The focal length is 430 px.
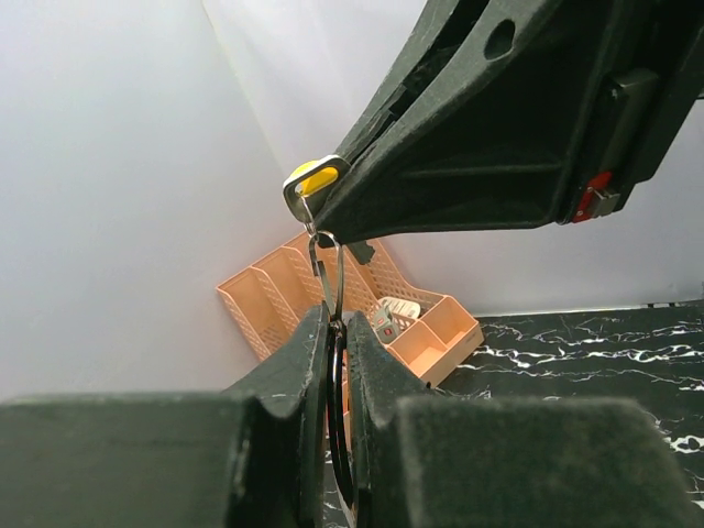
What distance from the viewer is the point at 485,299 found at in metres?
0.910

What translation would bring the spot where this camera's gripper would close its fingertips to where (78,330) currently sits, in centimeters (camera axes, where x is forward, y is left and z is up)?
(50.2, 40.3, -7.8)

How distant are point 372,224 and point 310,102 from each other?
782 mm

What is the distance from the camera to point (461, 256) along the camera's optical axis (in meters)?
0.881

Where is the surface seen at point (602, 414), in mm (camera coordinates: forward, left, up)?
(33, -20, -11)

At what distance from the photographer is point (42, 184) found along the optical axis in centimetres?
63.8

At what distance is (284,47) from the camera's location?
82.0 cm

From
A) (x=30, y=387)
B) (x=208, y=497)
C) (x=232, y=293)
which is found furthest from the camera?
(x=232, y=293)

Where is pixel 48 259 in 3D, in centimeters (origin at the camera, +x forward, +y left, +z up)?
(63.3, 43.8, 1.2)

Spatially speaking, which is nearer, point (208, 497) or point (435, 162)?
point (208, 497)

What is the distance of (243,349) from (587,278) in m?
0.672

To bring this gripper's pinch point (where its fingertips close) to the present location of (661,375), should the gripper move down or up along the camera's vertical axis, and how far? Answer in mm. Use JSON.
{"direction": "down", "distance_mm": 132}

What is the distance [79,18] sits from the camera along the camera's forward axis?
0.695 meters

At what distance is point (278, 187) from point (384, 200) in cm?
88.6

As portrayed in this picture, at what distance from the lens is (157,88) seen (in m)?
0.787

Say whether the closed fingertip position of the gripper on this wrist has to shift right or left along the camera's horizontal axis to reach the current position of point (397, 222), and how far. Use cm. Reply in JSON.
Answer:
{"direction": "right", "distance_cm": 2.0}

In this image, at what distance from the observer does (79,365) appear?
645 millimetres

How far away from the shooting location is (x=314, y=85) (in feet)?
2.730

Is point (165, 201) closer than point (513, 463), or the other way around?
point (513, 463)

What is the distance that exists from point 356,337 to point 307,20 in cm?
79.9

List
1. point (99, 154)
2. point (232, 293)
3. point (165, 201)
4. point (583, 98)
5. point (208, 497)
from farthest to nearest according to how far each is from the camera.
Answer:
point (232, 293)
point (165, 201)
point (99, 154)
point (583, 98)
point (208, 497)

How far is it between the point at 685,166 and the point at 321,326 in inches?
28.36

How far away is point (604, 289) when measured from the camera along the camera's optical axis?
0.771 m

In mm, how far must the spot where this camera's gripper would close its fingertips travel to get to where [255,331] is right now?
692

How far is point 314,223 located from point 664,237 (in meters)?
0.746

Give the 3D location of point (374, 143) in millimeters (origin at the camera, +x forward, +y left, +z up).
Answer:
(131, -9, 38)

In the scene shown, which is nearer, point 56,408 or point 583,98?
point 56,408
